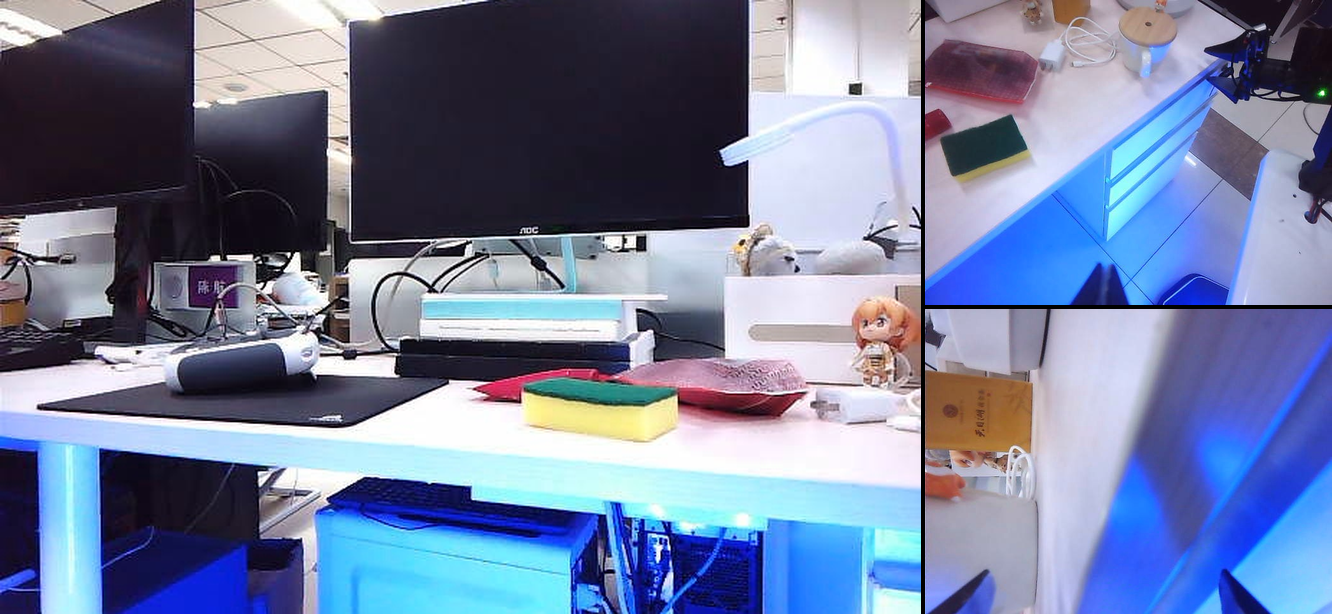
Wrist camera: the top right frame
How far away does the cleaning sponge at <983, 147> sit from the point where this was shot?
about 410 millimetres
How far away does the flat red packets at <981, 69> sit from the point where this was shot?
about 480 millimetres
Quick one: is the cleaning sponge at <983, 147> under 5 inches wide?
yes
